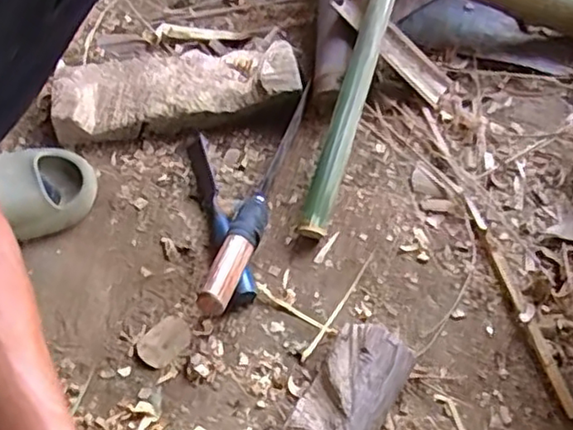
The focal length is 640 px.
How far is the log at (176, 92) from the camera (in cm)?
77.9
